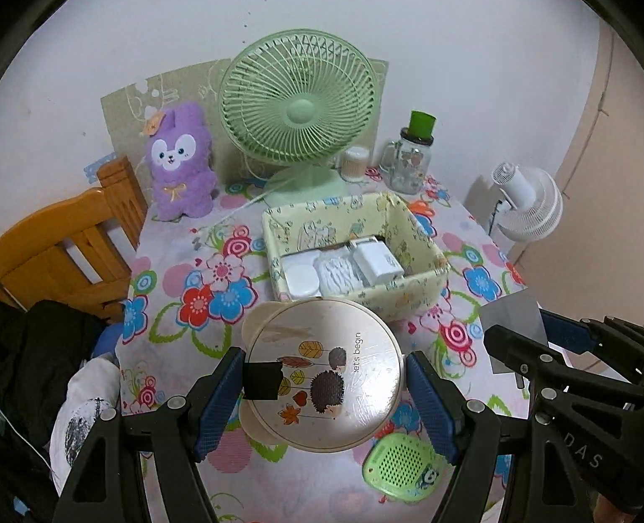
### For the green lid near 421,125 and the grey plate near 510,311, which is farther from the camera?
the green lid

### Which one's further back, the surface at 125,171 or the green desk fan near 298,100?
the surface at 125,171

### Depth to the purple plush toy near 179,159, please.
around 0.38 m

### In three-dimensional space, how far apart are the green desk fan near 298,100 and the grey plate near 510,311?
around 0.30 m

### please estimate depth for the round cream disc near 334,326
around 0.11 m

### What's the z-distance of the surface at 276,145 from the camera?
around 0.32 m

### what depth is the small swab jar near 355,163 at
around 0.52 m

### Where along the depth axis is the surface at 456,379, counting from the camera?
around 0.28 m

